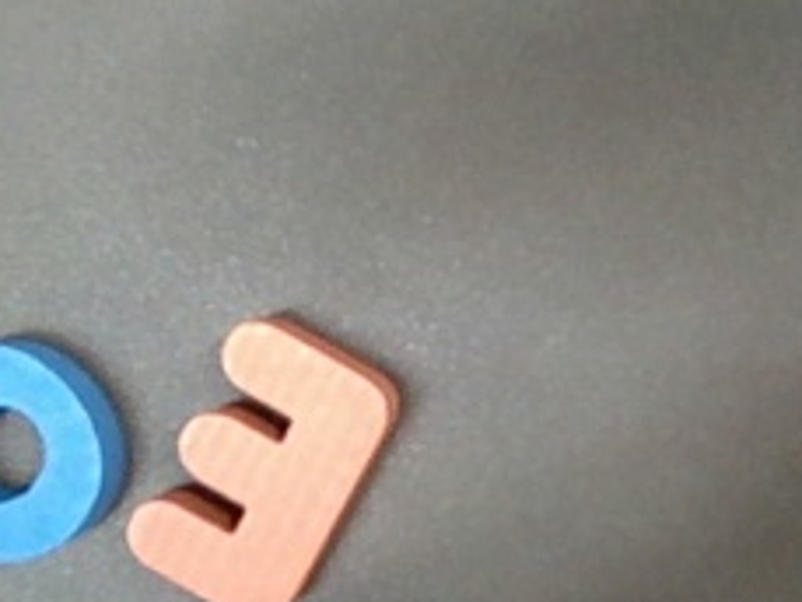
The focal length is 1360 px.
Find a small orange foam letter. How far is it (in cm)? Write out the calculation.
Pixel: (274, 463)
Opposite edges: (199, 593), (329, 345)
Size in the image = √((329 - 199)² + (593 - 345)²) = 280 px
True size ≈ 3.2 cm
Distance = focal length · true size / size in the image = 1360 · 3.2 / 280 = 15.5 cm
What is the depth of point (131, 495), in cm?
16.0
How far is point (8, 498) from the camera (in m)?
0.156
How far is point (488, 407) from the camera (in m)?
0.155
